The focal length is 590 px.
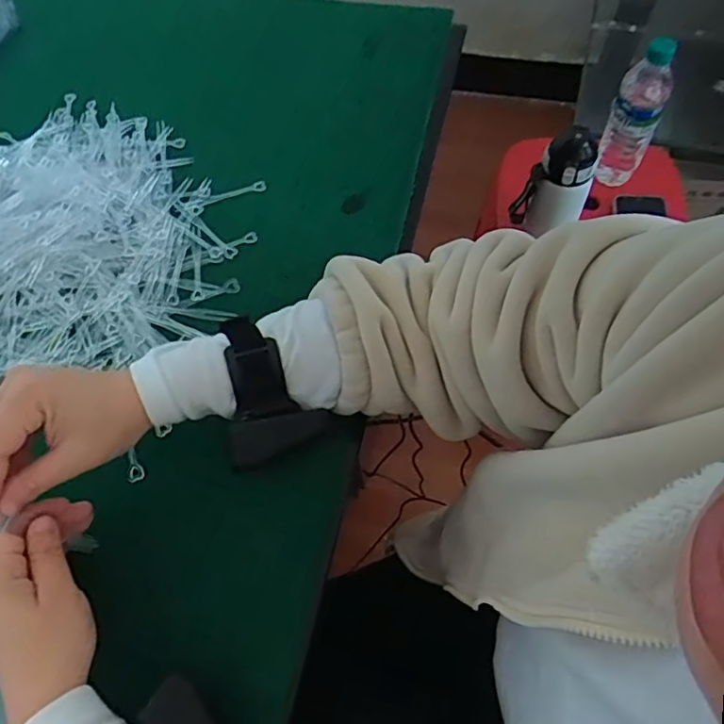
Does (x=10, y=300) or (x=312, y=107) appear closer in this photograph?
(x=10, y=300)

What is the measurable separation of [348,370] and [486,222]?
803 mm

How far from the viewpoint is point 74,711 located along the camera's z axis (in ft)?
1.044

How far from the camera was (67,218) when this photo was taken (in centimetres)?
52.1

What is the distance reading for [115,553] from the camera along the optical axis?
481 millimetres

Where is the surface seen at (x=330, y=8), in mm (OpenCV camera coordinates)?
(-37, -416, 696)

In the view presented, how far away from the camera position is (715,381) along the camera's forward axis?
0.825ft

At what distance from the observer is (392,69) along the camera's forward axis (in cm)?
76.4

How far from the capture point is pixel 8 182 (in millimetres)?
545

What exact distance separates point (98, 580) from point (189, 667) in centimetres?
10.2

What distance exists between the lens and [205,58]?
0.815 metres

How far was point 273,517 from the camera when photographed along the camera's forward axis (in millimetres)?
513

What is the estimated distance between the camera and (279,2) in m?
0.709

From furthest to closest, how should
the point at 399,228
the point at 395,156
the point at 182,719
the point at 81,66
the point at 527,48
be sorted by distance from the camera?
the point at 527,48 → the point at 399,228 → the point at 395,156 → the point at 81,66 → the point at 182,719

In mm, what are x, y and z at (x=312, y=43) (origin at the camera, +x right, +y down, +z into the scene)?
(-63, -407, 756)

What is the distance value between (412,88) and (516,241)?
1.608 feet

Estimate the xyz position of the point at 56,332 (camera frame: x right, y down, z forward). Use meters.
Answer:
(-0.253, -0.025, 0.489)

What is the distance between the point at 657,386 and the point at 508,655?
0.682 feet

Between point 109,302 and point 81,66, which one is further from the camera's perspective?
point 81,66

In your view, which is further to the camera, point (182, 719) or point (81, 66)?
point (81, 66)

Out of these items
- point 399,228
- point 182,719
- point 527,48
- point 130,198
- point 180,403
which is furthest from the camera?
point 527,48

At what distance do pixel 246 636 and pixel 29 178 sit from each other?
45.3 centimetres

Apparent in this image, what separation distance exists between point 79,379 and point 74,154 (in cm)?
31.5
